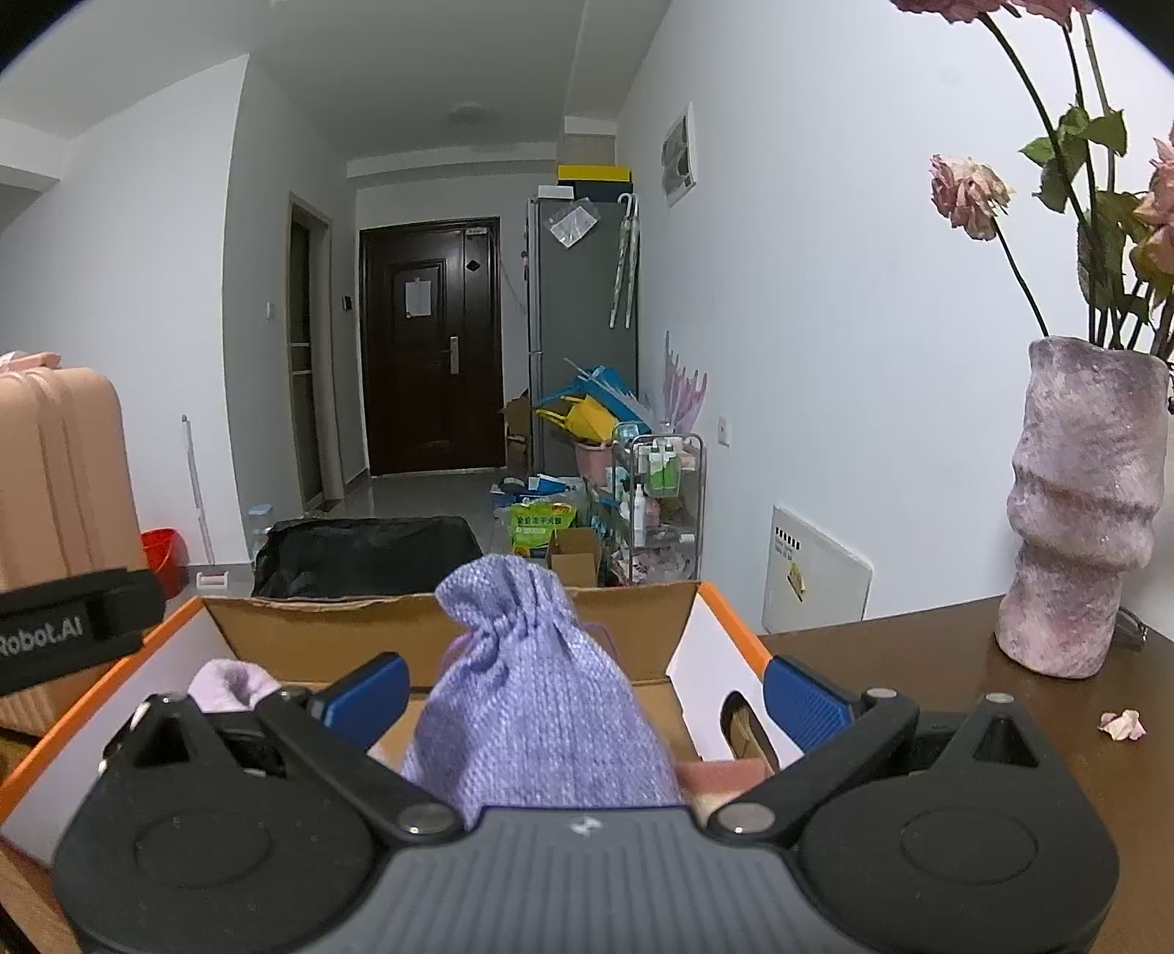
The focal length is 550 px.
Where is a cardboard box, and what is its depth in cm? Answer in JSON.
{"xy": [577, 551], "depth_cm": 201.4}
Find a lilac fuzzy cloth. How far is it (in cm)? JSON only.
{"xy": [532, 720], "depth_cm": 13.8}
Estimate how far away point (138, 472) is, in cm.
202.2
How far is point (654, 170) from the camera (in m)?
2.058
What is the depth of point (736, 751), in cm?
23.1
